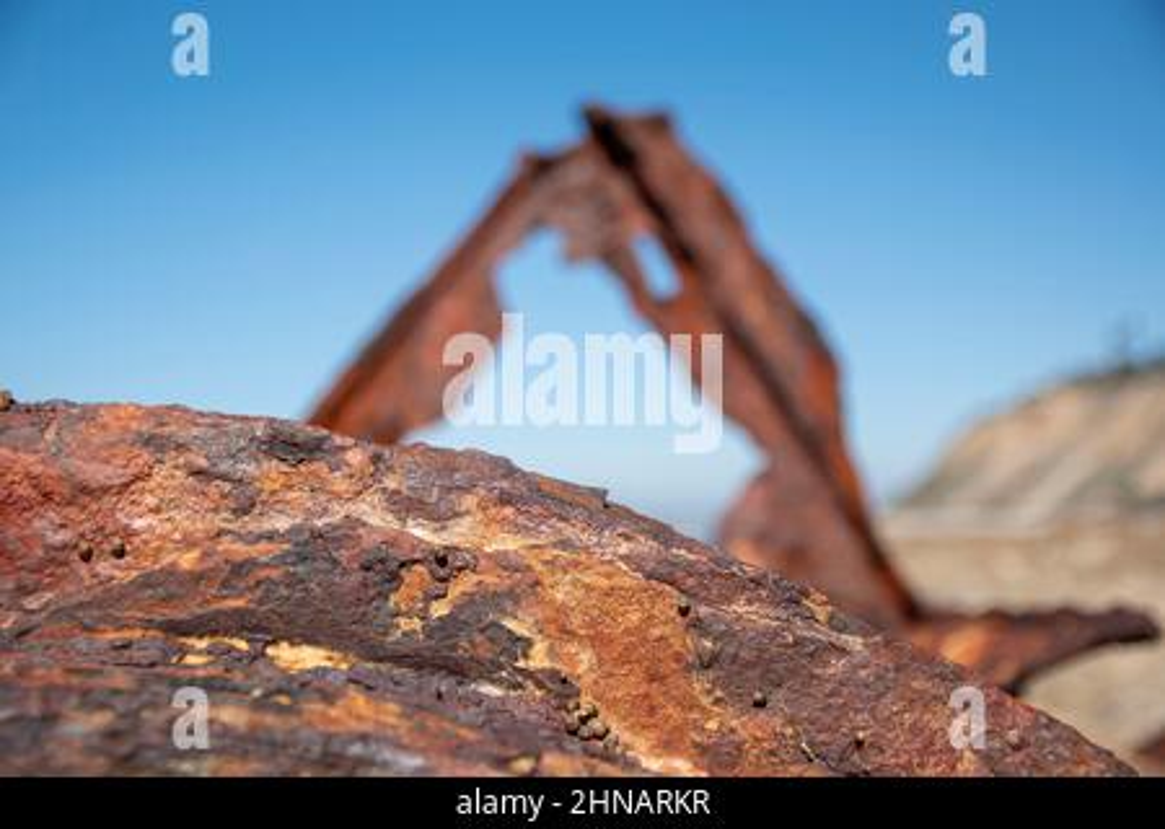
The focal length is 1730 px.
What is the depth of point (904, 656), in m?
1.36
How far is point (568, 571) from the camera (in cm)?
135.5
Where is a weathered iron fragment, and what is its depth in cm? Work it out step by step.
Position in the image: (754, 382)
Endpoints: (482, 218), (1073, 654)
Span in the image = sqrt((1073 - 482)**2 + (654 - 218)**2) = 734 px
Physical span ~ 105.0 cm
Distance from the camera = focal length * physical span / span in the image = 1730 * 105.0 / 734 = 247.5 cm
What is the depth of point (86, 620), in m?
1.33
